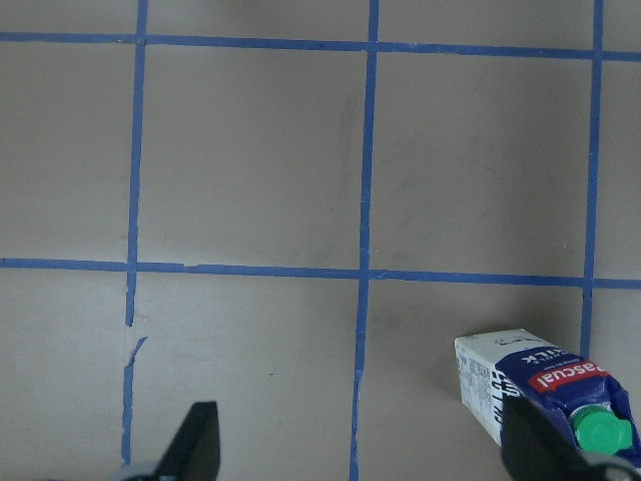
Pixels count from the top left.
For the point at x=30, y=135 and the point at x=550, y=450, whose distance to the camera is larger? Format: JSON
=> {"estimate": "point at x=30, y=135"}
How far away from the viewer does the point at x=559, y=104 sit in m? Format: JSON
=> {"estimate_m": 0.486}
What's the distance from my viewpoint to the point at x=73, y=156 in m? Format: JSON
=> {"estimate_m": 0.488}
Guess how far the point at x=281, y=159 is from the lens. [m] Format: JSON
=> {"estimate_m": 0.488}
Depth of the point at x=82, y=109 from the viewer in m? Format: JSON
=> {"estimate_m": 0.486}
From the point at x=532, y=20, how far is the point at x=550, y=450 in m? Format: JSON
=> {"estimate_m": 0.492}
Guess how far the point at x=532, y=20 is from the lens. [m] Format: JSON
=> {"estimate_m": 0.484}
